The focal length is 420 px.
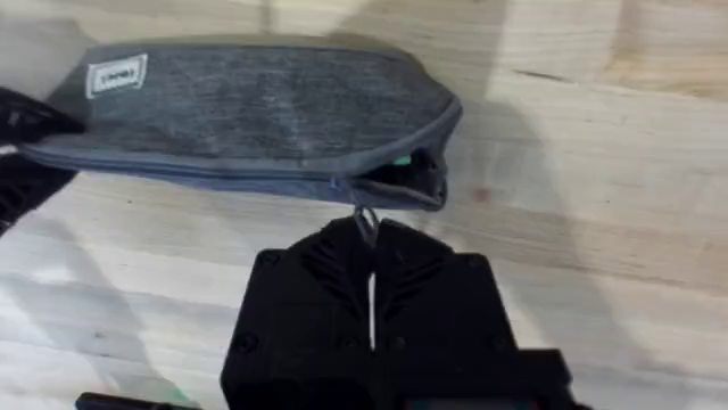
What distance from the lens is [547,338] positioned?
34.6 cm

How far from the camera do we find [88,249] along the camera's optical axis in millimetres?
343

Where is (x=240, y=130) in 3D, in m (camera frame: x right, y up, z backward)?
(-0.061, 0.033, -0.199)

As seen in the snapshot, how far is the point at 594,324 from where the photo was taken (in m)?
0.34

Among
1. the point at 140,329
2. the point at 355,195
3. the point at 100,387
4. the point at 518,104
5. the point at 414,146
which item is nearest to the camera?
the point at 414,146

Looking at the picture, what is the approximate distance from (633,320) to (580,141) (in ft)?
0.54

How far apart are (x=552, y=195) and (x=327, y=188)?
0.16 m

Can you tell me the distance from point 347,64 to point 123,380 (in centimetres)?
40.5

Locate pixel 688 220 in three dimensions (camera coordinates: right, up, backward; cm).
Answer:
(21.8, -1.5, -28.4)

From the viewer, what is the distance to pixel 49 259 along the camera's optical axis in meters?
0.35

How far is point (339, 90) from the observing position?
19.9cm

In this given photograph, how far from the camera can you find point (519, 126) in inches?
10.37

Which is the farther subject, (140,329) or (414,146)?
(140,329)

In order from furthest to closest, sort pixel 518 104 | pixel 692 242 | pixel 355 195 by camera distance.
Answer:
1. pixel 692 242
2. pixel 518 104
3. pixel 355 195

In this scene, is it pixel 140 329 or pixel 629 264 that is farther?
pixel 140 329

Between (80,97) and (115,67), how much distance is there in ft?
0.08

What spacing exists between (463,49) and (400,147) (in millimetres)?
93

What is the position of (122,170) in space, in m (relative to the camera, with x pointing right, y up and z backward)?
(-0.117, 0.014, -0.198)

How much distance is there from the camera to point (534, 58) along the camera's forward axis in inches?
9.59

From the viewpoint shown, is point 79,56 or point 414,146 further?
point 79,56

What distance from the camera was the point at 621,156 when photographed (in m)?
0.27

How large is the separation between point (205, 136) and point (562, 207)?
9.16 inches

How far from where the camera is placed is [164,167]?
0.639 feet
